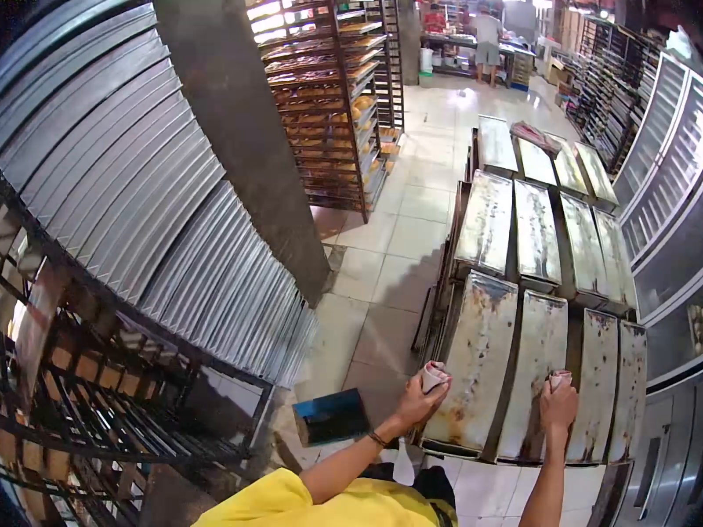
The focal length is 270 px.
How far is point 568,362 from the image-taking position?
2.039ft

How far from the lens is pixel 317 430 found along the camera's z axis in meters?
1.302

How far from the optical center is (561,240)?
681 millimetres

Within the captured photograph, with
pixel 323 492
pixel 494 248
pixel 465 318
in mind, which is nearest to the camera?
pixel 323 492

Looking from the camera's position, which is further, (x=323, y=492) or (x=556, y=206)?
(x=556, y=206)

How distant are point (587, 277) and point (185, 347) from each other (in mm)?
2079

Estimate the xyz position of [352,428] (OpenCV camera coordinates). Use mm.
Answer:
(3, 981, 1391)

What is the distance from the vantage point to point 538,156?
32.73 inches

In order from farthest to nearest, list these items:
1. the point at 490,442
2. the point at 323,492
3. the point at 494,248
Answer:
the point at 494,248 → the point at 490,442 → the point at 323,492

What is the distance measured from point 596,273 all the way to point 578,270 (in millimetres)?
74

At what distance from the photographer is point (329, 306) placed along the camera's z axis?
1.721 metres

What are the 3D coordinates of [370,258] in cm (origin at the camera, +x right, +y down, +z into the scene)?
(13.3, -3.8, 194.3)

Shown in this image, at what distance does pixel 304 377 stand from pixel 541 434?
1.253 meters

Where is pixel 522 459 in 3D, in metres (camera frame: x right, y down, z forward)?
(0.361, 0.412, 0.370)

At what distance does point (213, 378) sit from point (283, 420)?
1.870 feet

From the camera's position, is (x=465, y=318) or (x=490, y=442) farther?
(x=465, y=318)

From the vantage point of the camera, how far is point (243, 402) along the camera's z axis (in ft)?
4.591

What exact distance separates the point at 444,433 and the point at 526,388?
0.211 m

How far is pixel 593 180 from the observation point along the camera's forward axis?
0.744 meters

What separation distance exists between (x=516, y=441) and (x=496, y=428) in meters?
0.061

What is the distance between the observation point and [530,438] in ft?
1.277

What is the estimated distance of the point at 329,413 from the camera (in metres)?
1.344

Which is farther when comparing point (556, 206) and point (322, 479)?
point (556, 206)
